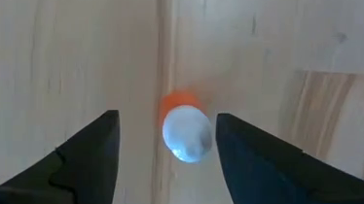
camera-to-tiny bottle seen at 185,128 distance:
0.11m
